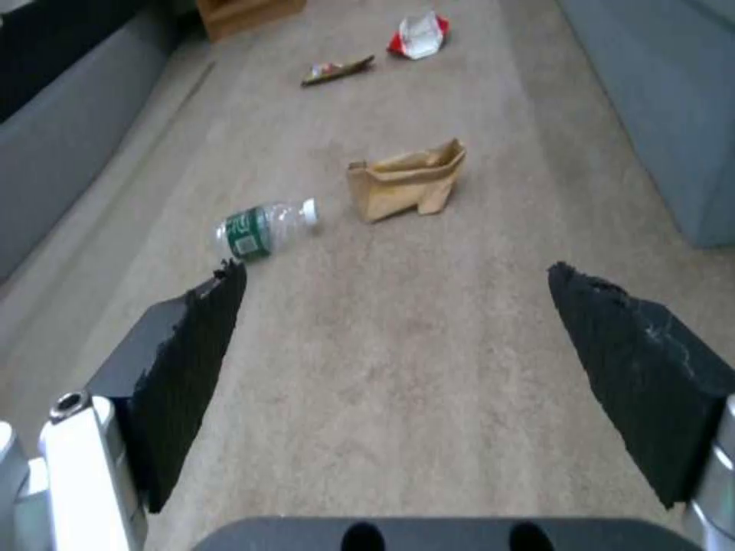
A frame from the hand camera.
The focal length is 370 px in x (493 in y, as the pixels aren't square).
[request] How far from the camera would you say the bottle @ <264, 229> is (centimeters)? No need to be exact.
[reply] The bottle @ <264, 229> sits about 62 cm away.
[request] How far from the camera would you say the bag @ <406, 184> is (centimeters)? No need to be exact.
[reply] The bag @ <406, 184> sits about 59 cm away.
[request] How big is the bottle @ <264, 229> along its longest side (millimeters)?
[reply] 181 mm end to end.
